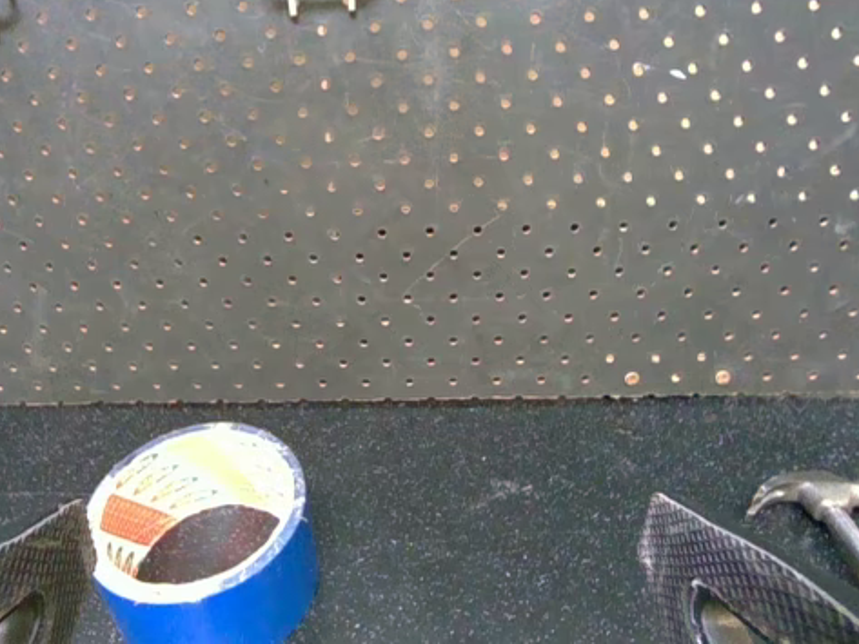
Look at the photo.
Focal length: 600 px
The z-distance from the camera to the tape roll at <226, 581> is 8.1 inches.
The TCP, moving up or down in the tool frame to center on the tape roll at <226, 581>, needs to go 4.1 inches down.
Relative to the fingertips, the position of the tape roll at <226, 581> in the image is lower.
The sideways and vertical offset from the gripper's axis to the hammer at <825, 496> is 8.0 inches right and 4.7 inches down.
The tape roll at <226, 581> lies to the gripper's left.
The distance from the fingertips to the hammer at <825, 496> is 10.5 inches.
